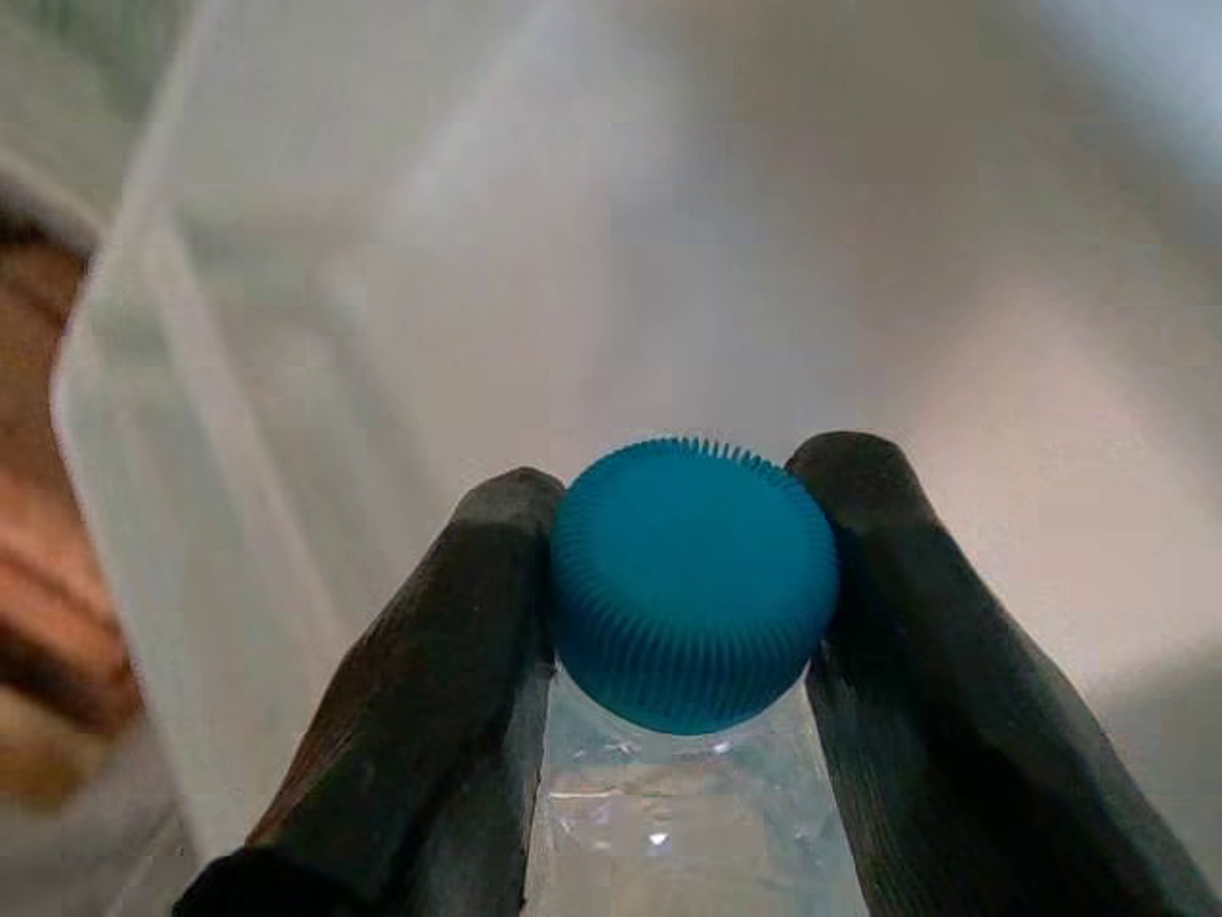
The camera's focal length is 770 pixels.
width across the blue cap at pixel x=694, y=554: 3cm
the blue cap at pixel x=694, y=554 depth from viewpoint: 8cm
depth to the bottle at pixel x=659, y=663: 7cm
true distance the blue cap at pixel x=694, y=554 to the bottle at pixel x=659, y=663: 1cm
